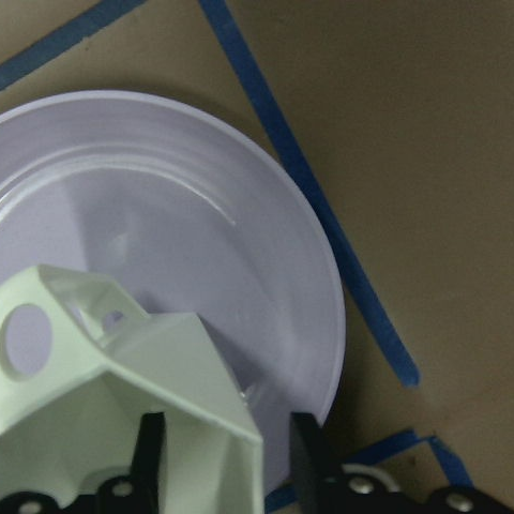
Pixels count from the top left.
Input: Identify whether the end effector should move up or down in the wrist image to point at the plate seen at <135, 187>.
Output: up
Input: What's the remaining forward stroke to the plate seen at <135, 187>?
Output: 7.1cm
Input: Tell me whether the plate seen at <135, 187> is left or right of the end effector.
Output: left
